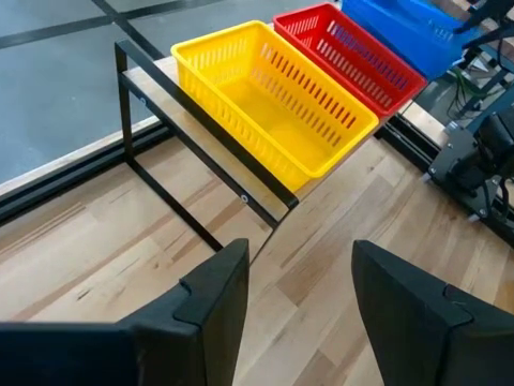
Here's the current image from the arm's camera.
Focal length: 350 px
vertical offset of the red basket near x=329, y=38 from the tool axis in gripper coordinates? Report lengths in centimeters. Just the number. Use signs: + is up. 9.4
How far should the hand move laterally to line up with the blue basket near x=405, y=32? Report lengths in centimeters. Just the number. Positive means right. 15.5
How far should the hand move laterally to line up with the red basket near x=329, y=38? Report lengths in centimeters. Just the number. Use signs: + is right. 5.6
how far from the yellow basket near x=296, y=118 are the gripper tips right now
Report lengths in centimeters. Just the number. 26.4
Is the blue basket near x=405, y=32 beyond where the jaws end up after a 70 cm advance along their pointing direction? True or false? False.
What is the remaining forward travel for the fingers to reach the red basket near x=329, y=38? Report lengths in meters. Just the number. 0.381
